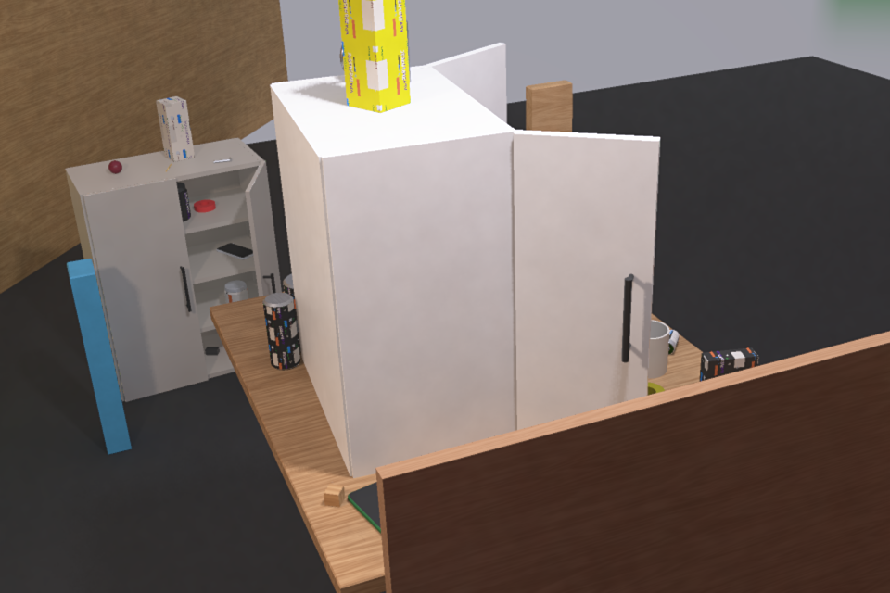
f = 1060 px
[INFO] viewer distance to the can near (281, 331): 1.86 m
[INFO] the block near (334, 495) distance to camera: 1.53 m
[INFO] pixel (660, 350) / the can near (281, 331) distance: 0.66 m
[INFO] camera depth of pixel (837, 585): 1.33 m
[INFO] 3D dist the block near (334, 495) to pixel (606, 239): 0.53 m
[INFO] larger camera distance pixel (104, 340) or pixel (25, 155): Pixel (25, 155)
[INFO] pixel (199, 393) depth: 3.56 m
